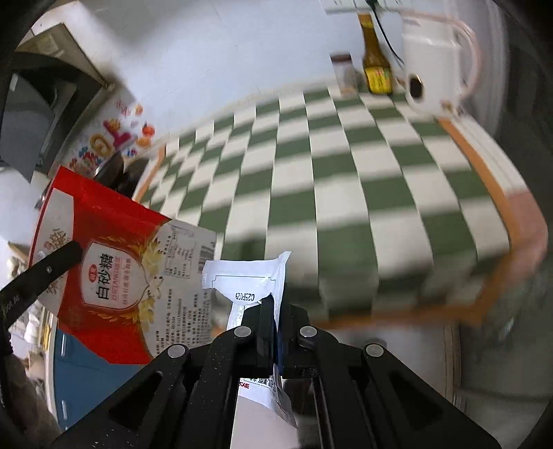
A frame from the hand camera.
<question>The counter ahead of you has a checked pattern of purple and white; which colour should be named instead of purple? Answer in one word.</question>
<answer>Green</answer>
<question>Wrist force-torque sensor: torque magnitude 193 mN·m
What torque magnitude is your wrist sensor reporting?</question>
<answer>My wrist sensor reports a torque magnitude of 193 mN·m.</answer>
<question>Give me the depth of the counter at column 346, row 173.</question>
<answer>33.3 cm, roughly.</answer>
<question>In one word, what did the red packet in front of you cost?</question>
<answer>Unknown</answer>
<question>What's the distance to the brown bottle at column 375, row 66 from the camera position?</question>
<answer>It's 37.3 cm away.</answer>
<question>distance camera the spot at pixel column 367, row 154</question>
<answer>The camera is 33.9 cm from the spot at pixel column 367, row 154.</answer>
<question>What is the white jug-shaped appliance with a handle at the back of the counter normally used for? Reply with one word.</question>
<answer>Boiling</answer>
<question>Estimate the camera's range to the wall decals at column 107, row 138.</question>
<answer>62.3 cm from the camera.</answer>
